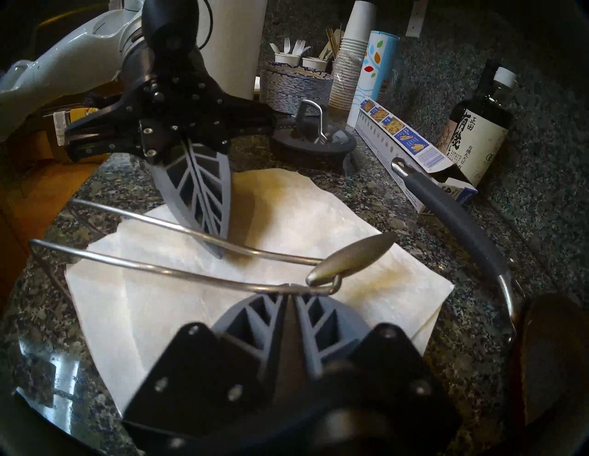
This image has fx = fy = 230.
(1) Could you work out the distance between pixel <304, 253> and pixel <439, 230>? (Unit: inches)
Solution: The distance is about 8.4 in.
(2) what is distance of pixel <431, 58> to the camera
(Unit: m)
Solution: Roughly 0.452 m from the viewpoint.
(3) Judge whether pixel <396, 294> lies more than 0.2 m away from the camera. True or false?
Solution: false
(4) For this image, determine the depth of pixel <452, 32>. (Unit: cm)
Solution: Maybe 37.1 cm.
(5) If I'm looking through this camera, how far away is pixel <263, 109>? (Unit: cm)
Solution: Around 16.5 cm.
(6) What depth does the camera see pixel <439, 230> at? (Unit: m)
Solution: Around 0.265 m.
